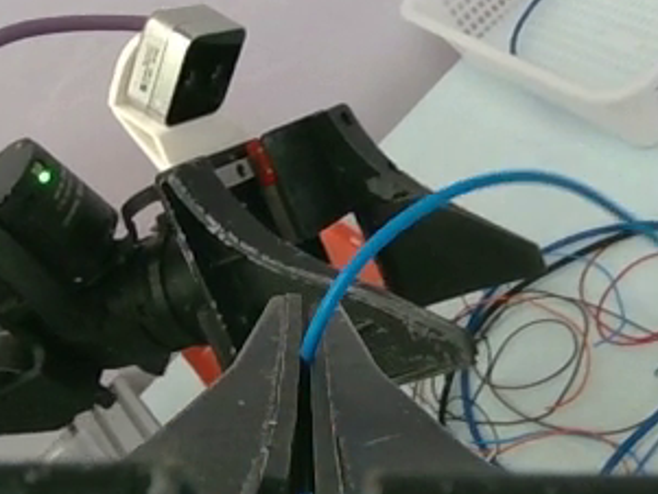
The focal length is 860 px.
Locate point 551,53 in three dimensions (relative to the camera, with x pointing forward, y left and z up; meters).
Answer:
(0.876, -0.229, 0.199)

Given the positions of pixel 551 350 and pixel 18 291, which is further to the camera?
pixel 551 350

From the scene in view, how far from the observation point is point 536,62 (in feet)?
2.87

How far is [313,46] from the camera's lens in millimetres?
913

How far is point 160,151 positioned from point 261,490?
11.02 inches

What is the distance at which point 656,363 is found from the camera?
60.4 cm

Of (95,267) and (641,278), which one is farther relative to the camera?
(641,278)

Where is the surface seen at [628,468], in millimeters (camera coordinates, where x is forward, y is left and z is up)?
(568, -197, -145)

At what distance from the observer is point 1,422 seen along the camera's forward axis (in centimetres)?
42.0

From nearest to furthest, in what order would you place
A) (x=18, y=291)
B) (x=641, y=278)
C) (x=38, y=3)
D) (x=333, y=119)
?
(x=18, y=291) < (x=333, y=119) < (x=641, y=278) < (x=38, y=3)

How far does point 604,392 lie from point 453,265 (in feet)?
0.94

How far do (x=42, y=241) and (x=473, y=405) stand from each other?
0.40 m

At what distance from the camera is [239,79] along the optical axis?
2.888 feet

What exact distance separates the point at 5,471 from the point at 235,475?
4.3cm

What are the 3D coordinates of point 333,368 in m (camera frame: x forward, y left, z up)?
(0.107, -0.001, -0.015)

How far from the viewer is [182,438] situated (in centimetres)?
8.6

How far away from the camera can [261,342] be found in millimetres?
118

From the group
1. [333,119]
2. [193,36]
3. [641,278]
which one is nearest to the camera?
[193,36]

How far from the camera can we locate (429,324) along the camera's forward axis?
285 millimetres

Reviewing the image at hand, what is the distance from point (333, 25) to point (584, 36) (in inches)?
10.29

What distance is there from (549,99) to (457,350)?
528 mm

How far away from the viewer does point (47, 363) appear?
387mm

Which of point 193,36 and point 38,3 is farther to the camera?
point 38,3
